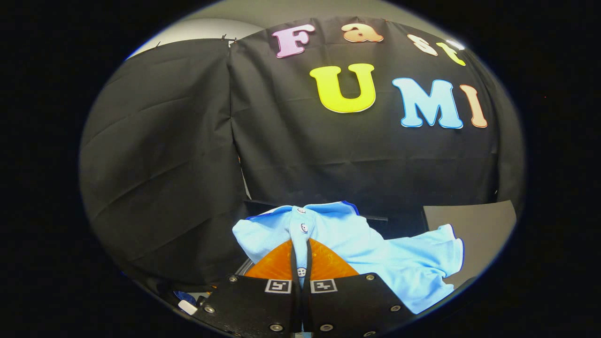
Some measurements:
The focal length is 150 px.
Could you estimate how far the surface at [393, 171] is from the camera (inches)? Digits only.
27.8
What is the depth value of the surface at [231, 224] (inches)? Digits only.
29.2
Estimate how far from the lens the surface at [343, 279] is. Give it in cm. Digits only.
6.6
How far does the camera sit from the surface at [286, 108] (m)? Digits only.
0.724
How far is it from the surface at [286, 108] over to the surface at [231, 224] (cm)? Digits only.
77.5
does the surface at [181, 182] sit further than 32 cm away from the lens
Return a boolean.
True
